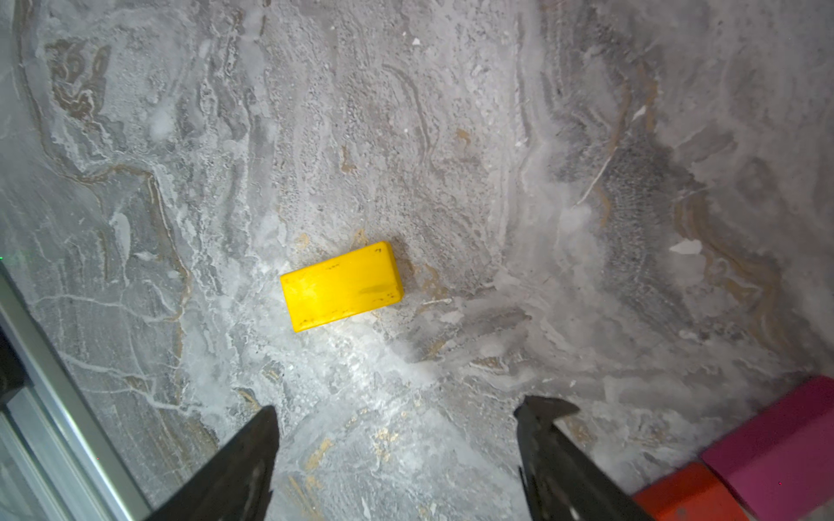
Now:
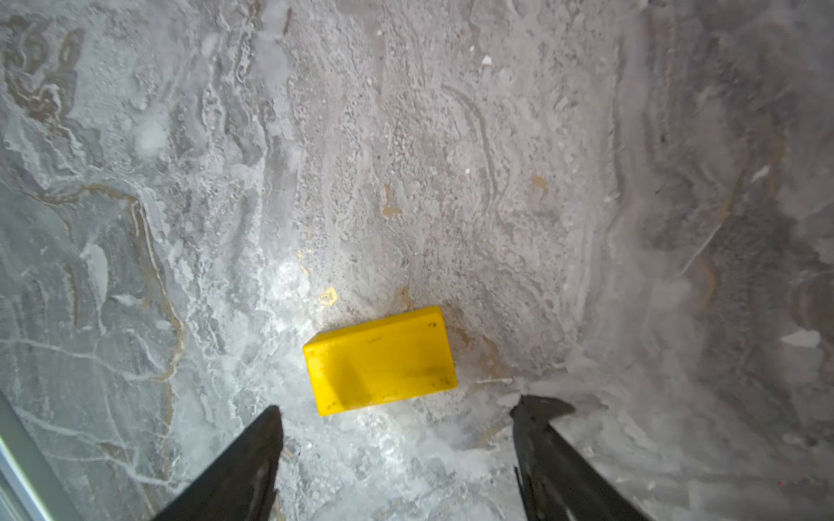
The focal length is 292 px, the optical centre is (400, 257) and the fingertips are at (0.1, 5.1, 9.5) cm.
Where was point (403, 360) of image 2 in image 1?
[356, 280]
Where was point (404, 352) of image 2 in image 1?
[356, 274]
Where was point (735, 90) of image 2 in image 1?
[612, 48]
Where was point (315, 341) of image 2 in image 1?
[290, 273]
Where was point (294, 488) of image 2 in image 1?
[280, 404]
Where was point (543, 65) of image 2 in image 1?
[460, 42]
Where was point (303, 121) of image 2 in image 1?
[277, 102]
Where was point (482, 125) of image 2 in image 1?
[415, 93]
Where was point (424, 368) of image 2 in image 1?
[373, 286]
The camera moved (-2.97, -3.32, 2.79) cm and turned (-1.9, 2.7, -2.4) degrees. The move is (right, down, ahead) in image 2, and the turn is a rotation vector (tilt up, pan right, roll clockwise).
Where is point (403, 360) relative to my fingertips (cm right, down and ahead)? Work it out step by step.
Same point in image 1: (356, 280)
Lens distortion: small
With the camera's turn undone = (356, 280) rotated by (1.9, -2.7, 2.4) degrees = (341, 268)
Shift in y = 268 - 360 = -92 px
Pixels from centre = 268 - 257 = 11 px
Depth = (focal length * move down - pixels from centre * move ahead) / shift = (292 * (-3.32) - 11 * 2.79) / (-92) = (-969.44 - 30.69) / (-92) = -1000.13 / (-92) = 10.9 cm
Right of the camera: about 0.1 cm
Down from the camera: about 3.6 cm
From the fingertips = (right, down, depth) - fingertips = (0.1, 3.6, 10.9) - (0.1, 5.1, 9.5) = (0.0, -1.5, 1.4) cm
Between the fingers? no
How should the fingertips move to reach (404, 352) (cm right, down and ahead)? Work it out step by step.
Same point in image 1: (356, 274)
Lens distortion: small
With the camera's turn undone = (356, 274) rotated by (1.9, -2.7, 2.4) degrees = (341, 262)
Shift in y = 262 - 352 = -90 px
Pixels from centre = 262 - 257 = 5 px
Depth = (focal length * move down - pixels from centre * move ahead) / shift = (292 * (-3.32) - 5 * 2.79) / (-90) = (-969.44 - 13.95) / (-90) = -983.39 / (-90) = 10.9 cm
Right of the camera: about 0.1 cm
Down from the camera: about 3.3 cm
From the fingertips = (right, down, depth) - fingertips = (0.1, 3.3, 10.9) - (0.1, 5.1, 9.5) = (0.0, -1.8, 1.4) cm
Between the fingers? no
